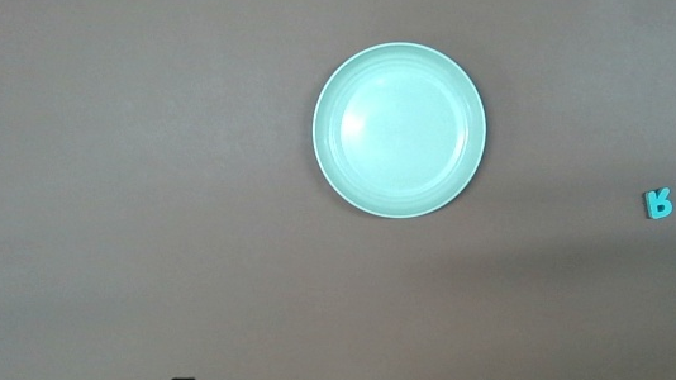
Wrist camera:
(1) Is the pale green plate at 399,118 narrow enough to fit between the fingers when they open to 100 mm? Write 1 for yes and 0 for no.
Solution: 0
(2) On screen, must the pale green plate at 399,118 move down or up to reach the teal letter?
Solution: down
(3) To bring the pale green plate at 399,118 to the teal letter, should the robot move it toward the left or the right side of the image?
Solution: right
